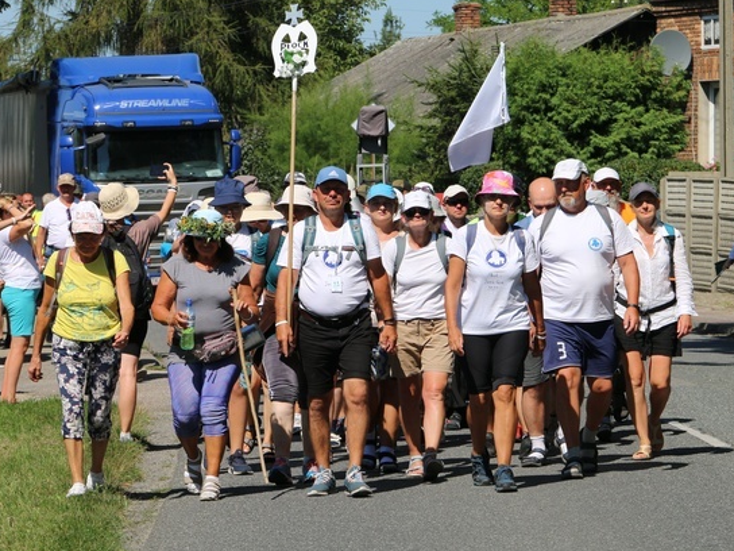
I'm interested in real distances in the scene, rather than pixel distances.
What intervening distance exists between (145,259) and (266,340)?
2970mm

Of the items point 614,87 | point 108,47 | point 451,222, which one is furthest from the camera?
point 108,47

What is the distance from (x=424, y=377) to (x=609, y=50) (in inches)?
1297

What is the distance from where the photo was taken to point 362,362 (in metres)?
10.0

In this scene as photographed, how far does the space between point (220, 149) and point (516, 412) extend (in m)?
18.3

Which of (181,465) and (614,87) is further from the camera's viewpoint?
(614,87)

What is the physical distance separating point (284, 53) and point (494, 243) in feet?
8.73

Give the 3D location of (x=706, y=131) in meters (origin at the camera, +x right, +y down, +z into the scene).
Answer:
(8.04, -3.40, 39.77)

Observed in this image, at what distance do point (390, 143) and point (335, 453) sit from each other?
35.8 meters

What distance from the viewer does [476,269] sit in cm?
1008

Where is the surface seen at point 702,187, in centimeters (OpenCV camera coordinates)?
(586, -154, 2933)

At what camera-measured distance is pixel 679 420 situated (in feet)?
43.7

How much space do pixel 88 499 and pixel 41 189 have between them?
65.8 ft

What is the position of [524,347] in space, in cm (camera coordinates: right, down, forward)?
(95, 44, 1014)

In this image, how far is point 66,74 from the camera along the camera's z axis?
93.8ft

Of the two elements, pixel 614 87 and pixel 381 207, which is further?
pixel 614 87

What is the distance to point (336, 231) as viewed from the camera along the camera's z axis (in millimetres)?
9946

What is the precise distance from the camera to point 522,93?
130ft

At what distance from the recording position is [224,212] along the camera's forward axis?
1183 cm

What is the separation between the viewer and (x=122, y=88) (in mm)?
27580

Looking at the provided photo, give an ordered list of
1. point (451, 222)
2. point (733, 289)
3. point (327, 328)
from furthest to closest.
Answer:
point (733, 289)
point (451, 222)
point (327, 328)

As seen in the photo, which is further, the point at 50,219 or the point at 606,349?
the point at 50,219

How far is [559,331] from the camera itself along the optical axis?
10.5 m
